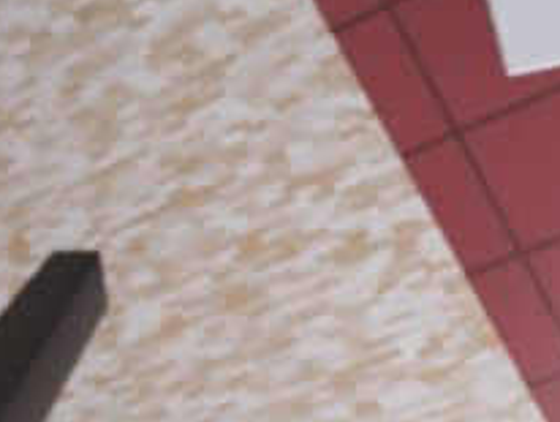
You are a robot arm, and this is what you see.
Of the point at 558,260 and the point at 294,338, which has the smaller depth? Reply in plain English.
Pretty sure it's the point at 558,260.
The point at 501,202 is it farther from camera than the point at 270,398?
No.
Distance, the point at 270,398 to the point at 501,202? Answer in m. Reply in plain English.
Close to 1.31 m.
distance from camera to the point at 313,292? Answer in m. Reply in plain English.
Around 1.44 m.
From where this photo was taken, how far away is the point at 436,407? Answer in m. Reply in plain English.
The depth is 1.45 m.
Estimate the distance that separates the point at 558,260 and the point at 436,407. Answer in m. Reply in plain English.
The distance is about 1.22 m.
